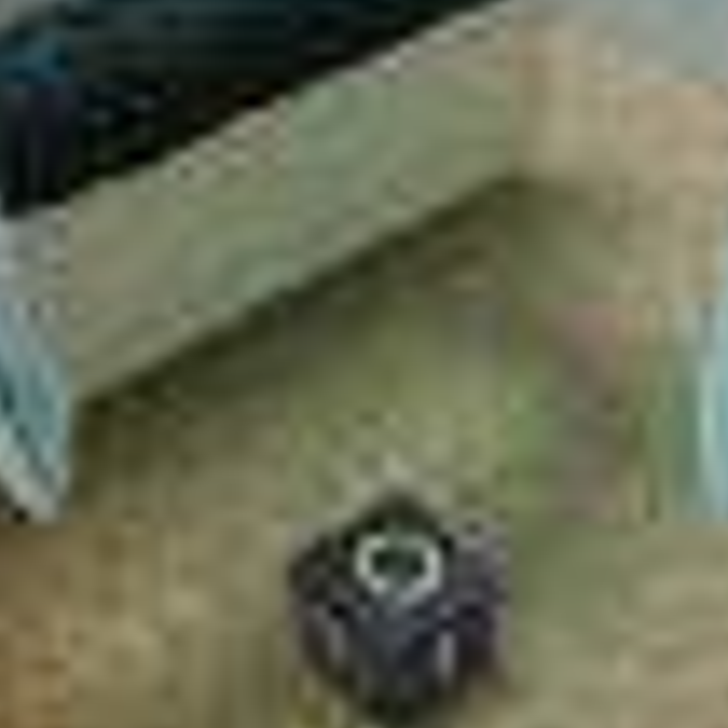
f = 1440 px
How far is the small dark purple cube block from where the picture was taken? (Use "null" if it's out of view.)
32.4 centimetres

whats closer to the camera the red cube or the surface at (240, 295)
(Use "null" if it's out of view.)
null

